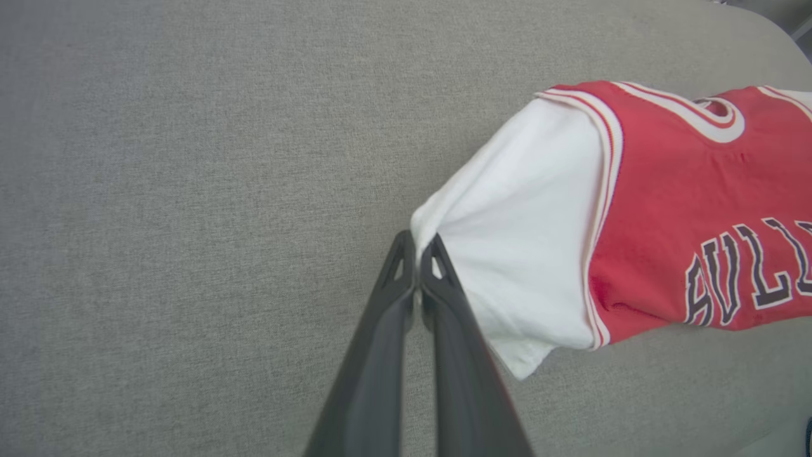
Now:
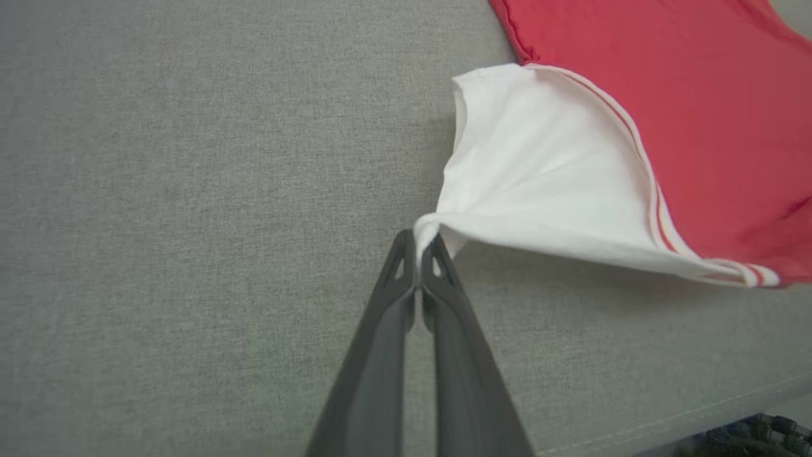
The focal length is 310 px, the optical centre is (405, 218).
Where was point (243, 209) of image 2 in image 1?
[176, 429]
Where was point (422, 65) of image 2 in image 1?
[352, 235]
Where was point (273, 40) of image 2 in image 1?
[190, 211]
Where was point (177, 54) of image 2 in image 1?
[85, 236]
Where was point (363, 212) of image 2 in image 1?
[292, 419]
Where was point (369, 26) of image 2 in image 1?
[296, 183]
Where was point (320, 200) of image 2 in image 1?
[251, 412]
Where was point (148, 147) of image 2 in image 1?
[71, 363]
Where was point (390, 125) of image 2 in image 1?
[318, 316]
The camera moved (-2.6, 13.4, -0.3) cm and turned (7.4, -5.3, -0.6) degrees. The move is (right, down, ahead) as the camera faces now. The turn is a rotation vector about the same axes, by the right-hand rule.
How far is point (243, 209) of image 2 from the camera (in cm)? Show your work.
In image 1: (176, 429)
Lens distortion: too large to triangulate
Depth by eye: about 15.5 cm
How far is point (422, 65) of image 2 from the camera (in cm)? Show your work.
In image 1: (352, 235)
Lens distortion: small
Corrected for the turn = (352, 235) rotated by (-7.4, 5.3, 0.6) degrees = (380, 275)
Shift in y = 275 - 65 = 210 px
Pixels from centre = 275 - 218 = 57 px
Depth = (focal length * move down - pixels from centre * move ahead) / shift = (310 * 13.4 - 57 * (-0.3)) / 210 = (4154 - (-17.1)) / 210 = 4171.1 / 210 = 19.9 cm
